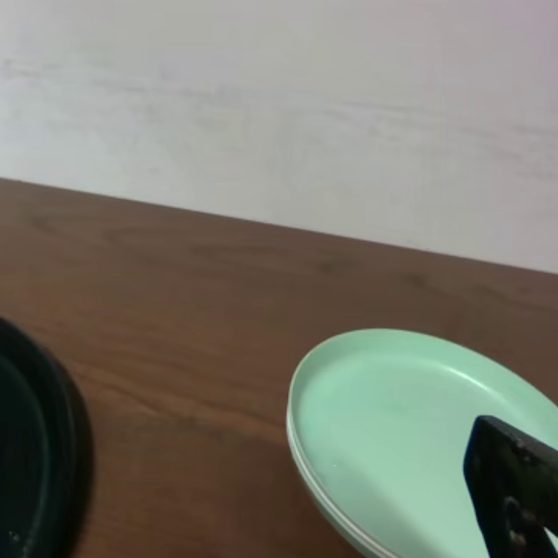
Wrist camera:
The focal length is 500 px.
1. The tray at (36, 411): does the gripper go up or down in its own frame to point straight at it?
down
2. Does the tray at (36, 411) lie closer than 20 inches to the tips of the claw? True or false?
true
